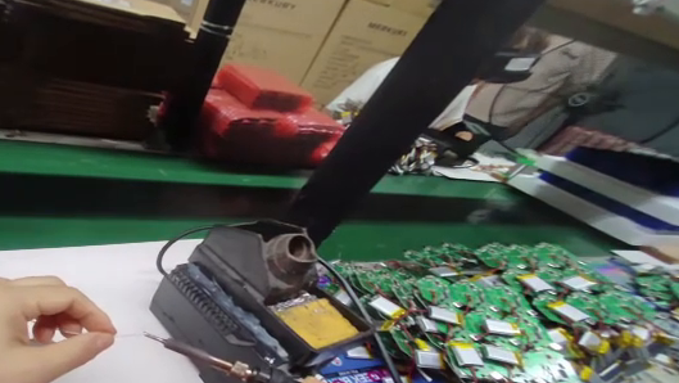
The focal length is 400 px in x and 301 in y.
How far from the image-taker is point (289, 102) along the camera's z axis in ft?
2.817

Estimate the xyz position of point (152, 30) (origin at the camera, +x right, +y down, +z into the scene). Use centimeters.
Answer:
(-28.1, -33.9, 64.9)

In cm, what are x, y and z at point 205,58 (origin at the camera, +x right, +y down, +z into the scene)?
(-21.1, -28.9, 69.5)

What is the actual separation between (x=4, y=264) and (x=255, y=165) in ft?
1.864

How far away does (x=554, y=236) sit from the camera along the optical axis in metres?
1.321

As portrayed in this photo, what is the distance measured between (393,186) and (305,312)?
875mm

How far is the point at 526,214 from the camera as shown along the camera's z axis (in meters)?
1.342

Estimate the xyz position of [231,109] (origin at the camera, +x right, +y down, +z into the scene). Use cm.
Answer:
(-18.7, -19.9, 76.7)

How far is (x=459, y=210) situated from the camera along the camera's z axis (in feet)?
4.691

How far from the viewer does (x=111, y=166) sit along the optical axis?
617 mm

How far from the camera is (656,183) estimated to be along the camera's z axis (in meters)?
1.300

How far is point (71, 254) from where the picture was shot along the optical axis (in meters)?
0.357

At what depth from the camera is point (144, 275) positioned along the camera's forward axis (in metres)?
0.362

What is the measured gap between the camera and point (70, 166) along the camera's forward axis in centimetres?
56.6
